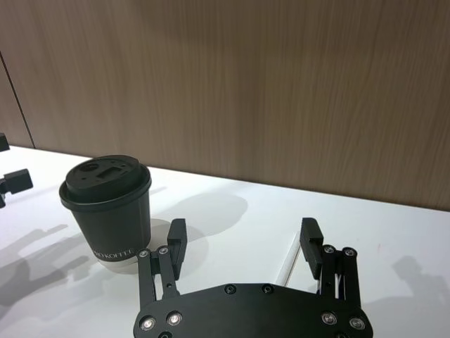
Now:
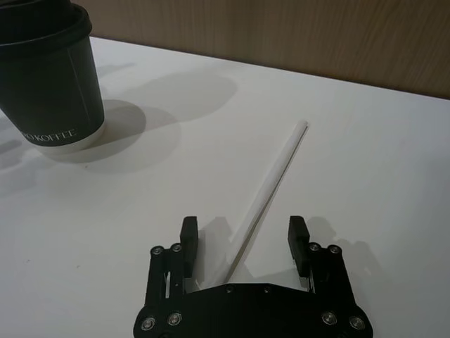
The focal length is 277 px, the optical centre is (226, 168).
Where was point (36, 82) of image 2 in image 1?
[116, 221]
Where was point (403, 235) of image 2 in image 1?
[385, 326]
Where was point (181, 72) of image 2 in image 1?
[203, 192]
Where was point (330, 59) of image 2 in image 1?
[317, 178]
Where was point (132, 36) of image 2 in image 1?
[163, 163]
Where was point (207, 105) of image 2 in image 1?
[225, 221]
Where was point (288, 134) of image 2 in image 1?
[289, 242]
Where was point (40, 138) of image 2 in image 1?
[108, 256]
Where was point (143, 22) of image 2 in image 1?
[172, 155]
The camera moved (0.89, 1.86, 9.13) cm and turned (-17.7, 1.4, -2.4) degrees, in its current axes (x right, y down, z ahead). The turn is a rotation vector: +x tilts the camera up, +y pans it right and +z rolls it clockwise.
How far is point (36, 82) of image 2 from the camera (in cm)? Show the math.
Match in image 1: (116, 221)
Lens distortion: small
Corrected for the turn = (116, 221) rotated by (17.7, -1.4, 2.4) degrees = (109, 130)
Shift in x = 109 - 36 = 73 px
Pixels from centre = 109 - 226 = -117 px
Depth = (focal length * move right - pixels from centre * move ahead) / shift = (277 * 0.89 - (-117) * 9.13) / 73 = (246.53 - (-1068.21)) / 73 = 1314.74 / 73 = 18.0 cm
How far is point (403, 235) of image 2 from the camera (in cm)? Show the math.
Match in image 1: (385, 326)
Lens distortion: small
Corrected for the turn = (385, 326) rotated by (17.7, -1.4, 2.4) degrees = (354, 231)
Shift in x = 354 - 403 = -49 px
Pixels from centre = 354 - 226 = 128 px
Depth = (focal length * move right - pixels from centre * move ahead) / shift = (277 * 0.89 - 128 * 9.13) / (-49) = (246.53 - 1168.64) / (-49) = -922.11 / (-49) = 18.8 cm
